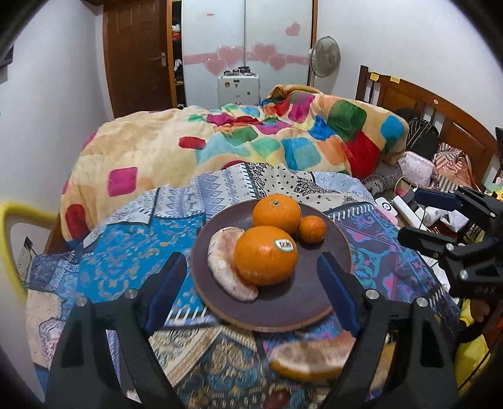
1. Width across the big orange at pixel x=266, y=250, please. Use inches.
2.4 in.
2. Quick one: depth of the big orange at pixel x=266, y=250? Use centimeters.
17.5 cm.
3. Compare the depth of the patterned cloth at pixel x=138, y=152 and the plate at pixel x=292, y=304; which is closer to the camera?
The plate.
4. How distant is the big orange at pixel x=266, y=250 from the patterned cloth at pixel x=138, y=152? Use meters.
0.499 m.
